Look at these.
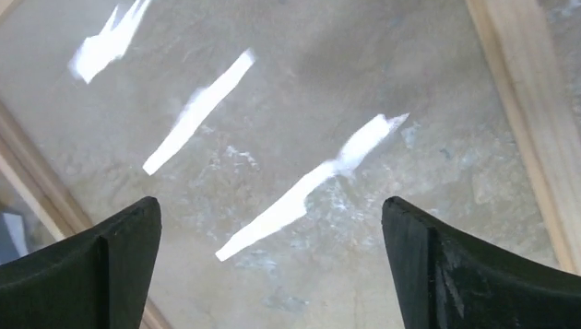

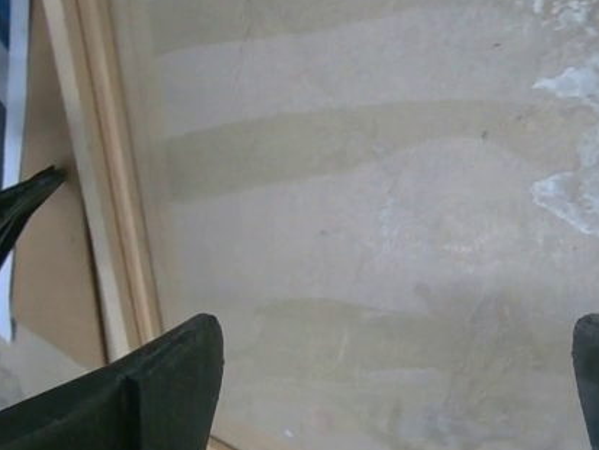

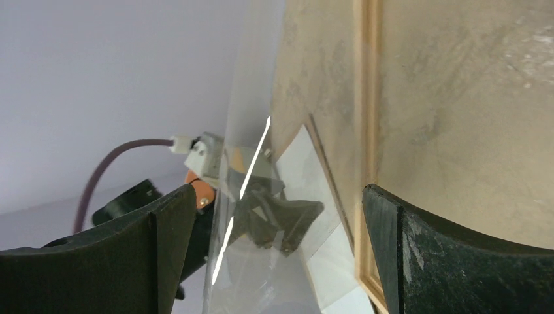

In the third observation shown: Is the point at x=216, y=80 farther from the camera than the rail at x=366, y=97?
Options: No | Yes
Yes

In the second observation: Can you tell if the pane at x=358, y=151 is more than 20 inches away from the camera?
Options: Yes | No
No

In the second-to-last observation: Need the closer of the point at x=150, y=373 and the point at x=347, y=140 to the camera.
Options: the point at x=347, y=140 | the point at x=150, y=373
the point at x=150, y=373

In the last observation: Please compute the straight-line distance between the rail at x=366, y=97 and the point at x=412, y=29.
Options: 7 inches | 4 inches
4 inches

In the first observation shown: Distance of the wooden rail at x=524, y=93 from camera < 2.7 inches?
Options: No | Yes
No

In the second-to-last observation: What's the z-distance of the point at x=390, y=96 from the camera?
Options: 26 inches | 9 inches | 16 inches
9 inches

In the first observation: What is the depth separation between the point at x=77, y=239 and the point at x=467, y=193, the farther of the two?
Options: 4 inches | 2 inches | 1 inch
4 inches

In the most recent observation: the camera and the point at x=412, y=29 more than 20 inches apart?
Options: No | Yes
No

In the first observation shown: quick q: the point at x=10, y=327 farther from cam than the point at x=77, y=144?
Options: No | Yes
No

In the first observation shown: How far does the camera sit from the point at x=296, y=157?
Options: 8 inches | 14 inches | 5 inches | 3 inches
8 inches

